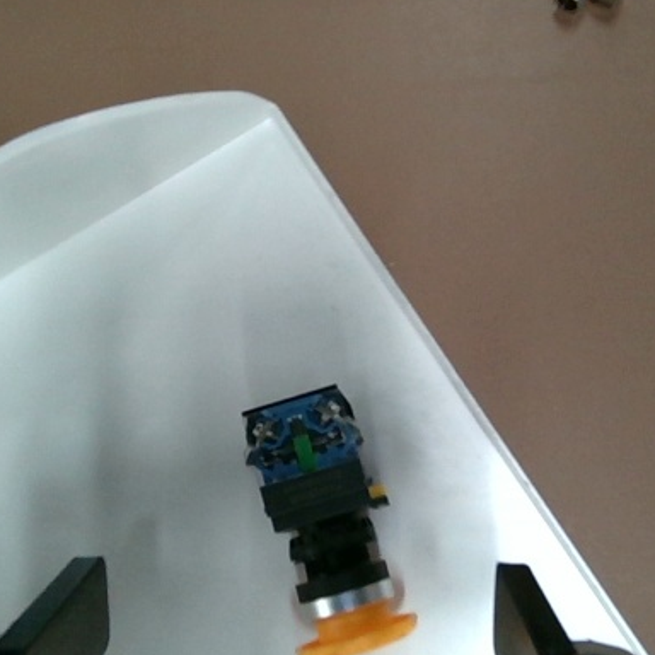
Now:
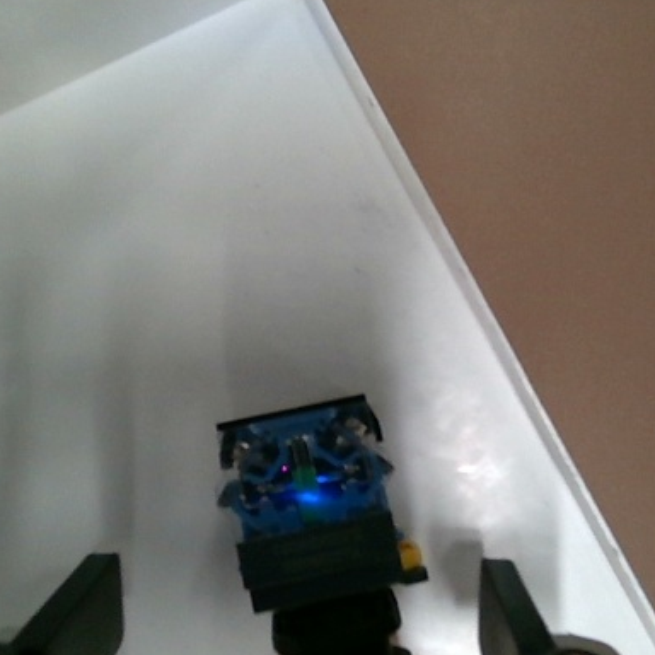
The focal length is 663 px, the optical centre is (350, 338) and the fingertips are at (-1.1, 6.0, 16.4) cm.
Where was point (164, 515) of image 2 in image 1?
[212, 474]
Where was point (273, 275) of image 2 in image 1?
[274, 316]
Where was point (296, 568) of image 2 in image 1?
[299, 500]
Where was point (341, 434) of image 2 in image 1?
[324, 412]
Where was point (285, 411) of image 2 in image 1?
[285, 400]
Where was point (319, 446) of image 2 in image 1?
[310, 421]
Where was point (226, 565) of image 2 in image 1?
[254, 502]
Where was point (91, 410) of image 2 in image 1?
[158, 414]
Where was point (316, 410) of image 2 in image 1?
[305, 397]
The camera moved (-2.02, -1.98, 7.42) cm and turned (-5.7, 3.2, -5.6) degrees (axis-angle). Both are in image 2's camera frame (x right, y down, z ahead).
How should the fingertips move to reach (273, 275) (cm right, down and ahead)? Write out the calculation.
In image 1: (274, 316)
Lens distortion: small
Corrected for the turn = (274, 316) rotated by (5.7, -3.2, 5.6) degrees = (241, 240)
Parallax in y = 240 − 275 = -35 px
Pixels from centre = 240 − 338 = -98 px
Depth = (focal length × move down − pixels from centre × move ahead) ÷ parallax = (663 × (-1.98) − (-98) × 7.42) ÷ (-35) = (-1312.74 − (-727.16)) ÷ (-35) = -585.58 ÷ (-35) = 16.7 cm
Right of the camera = (x − centre x) × depth ÷ focal length = (273 − 350) × 16.7 ÷ 663 = -1.9 cm
Down from the camera = (y − centre y) × depth ÷ focal length = (275 − 338) × 16.7 ÷ 663 = -1.6 cm
Offset = (right, down, depth) − fingertips = (-1.9, -1.6, 16.7) − (-1.1, 6.0, 16.4) = (-0.8, -7.6, 0.3) cm
Between the fingers? no
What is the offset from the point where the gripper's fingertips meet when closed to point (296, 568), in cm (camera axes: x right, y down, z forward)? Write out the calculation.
In image 1: (299, 500)
Lens distortion: small
Corrected for the turn = (299, 500) rotated by (5.7, -3.2, 5.6) degrees = (251, 425)
Parallax in y = 425 − 568 = -143 px
Pixels from centre = 425 − 338 = 87 px
Depth = (focal length × move down − pixels from centre × move ahead) ÷ parallax = (663 × (-1.98) − 87 × 7.42) ÷ (-143) = (-1312.74 − 645.54) ÷ (-143) = -1958.28 ÷ (-143) = 13.7 cm
Right of the camera = (x − centre x) × depth ÷ focal length = (296 − 350) × 13.7 ÷ 663 = -1.1 cm
Down from the camera = (y − centre y) × depth ÷ focal length = (568 − 338) × 13.7 ÷ 663 = 4.8 cm
Offset = (right, down, depth) − fingertips = (-1.1, 4.8, 13.7) − (-1.1, 6.0, 16.4) = (0.0, -1.2, -2.7) cm
Between the fingers? maybe
